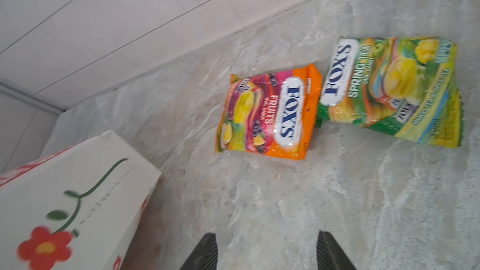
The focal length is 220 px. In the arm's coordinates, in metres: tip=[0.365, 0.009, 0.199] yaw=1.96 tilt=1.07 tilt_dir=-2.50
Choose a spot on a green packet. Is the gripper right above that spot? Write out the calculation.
Green packet: at (389, 91)
Spot straight below the gripper: (334, 255)
Error right in the picture ≈ 0.097 m
Error up in the picture ≈ 0.154 m
Picture right, in the arm's axes = (cos(yaw), sin(yaw)) = (cos(1.96), sin(1.96)) = (-0.379, 0.925)
Picture up, in the arm's axes = (-sin(yaw), cos(yaw)) = (-0.925, -0.379)
Move = error right × picture right + error up × picture up = 0.097 × (-0.379, 0.925) + 0.154 × (-0.925, -0.379) = (-0.179, 0.031) m
Goal = tip + move = (0.365, 0.009) + (-0.179, 0.031) = (0.186, 0.040) m
Length of the move = √((-0.179)² + 0.031²) = 0.182 m
Lined up (within 0.02 m)? 0.182 ≥ 0.02, so no
